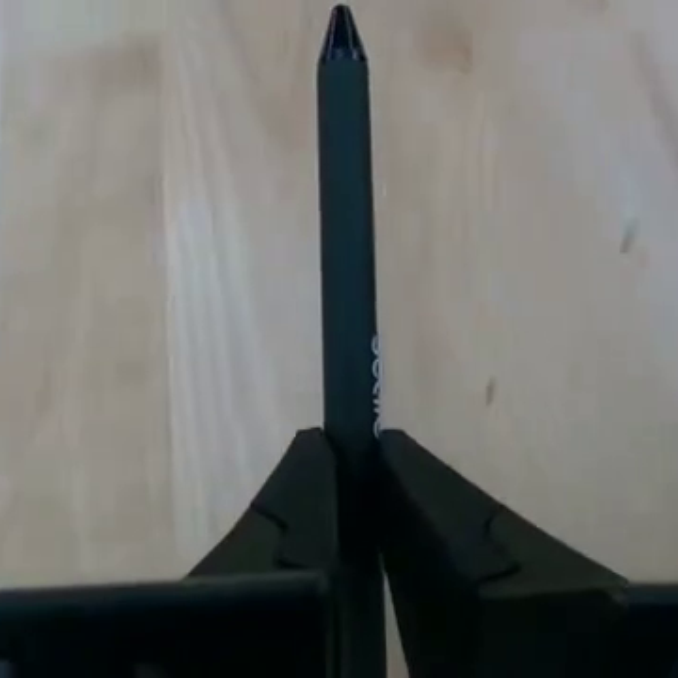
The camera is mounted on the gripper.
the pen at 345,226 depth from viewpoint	100 mm.
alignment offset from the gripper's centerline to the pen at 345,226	3 mm to the left, then 39 mm up.
